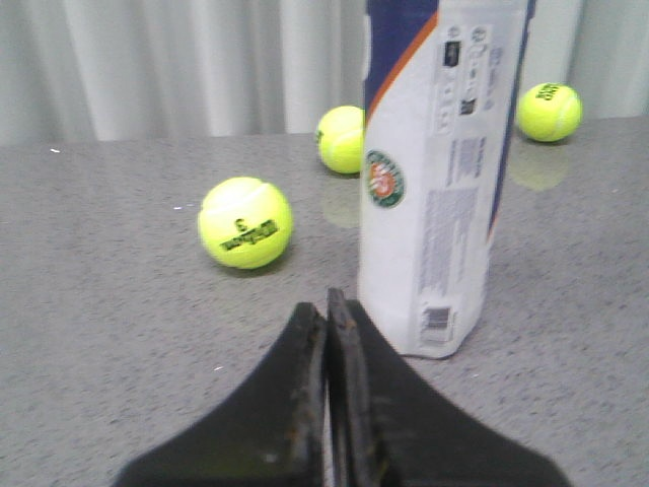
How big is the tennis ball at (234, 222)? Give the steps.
Physical span ≈ 6.7 cm
Opposite edges: (198, 222), (292, 222)
Span in pixels = 292 - 198 = 94 px
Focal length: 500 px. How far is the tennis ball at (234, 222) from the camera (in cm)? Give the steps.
Depth = focal length · physical span / span in pixels = 500 · 6.7 / 94 = 35.6 cm
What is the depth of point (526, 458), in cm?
6.1
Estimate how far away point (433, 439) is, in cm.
6.5
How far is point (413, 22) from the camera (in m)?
0.198
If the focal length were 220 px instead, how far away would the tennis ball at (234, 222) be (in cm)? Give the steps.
Depth = focal length · physical span / span in pixels = 220 · 6.7 / 94 = 15.7 cm
